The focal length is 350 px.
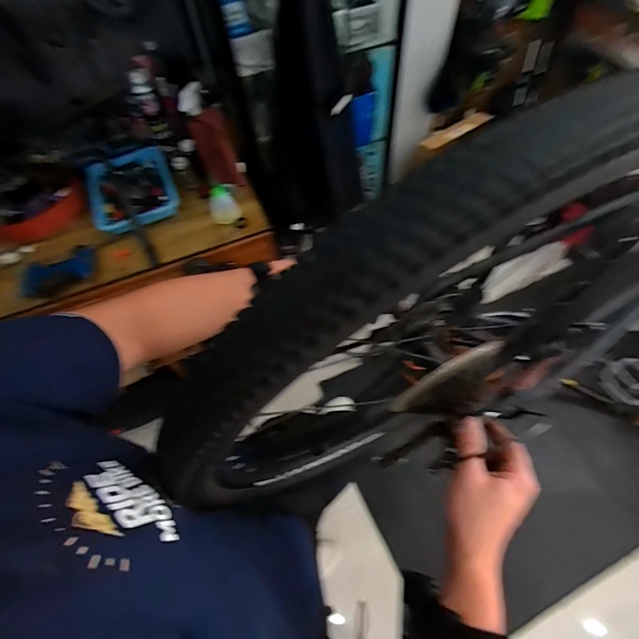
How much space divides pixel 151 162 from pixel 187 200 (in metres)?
0.261

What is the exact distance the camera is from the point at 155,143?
1182 millimetres

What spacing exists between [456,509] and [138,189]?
1108mm

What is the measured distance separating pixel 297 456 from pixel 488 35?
2047 millimetres

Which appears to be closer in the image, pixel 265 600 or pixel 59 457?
pixel 59 457

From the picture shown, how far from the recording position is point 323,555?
4.027 feet

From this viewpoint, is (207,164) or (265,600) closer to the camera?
(265,600)

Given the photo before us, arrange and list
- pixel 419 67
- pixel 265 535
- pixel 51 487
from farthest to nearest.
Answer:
1. pixel 419 67
2. pixel 265 535
3. pixel 51 487

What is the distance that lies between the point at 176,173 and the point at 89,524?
112.7 cm

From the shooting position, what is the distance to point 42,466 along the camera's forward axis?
0.674 feet

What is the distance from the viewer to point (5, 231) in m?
0.999

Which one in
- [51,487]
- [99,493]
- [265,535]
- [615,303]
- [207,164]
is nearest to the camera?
[51,487]

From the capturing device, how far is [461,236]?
0.151m

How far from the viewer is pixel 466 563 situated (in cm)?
31.1

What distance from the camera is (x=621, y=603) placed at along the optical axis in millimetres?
1179

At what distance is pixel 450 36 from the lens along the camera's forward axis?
159.0 centimetres

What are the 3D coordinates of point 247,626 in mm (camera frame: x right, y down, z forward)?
(-53, 226, 259)

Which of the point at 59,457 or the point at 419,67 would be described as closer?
the point at 59,457

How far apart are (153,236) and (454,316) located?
0.866m

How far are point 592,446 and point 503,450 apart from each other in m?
1.492

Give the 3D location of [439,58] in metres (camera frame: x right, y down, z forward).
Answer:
(0.550, -1.201, 1.620)

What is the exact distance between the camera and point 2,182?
3.377ft

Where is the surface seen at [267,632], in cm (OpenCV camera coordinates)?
(-4.1, 25.0, 28.2)
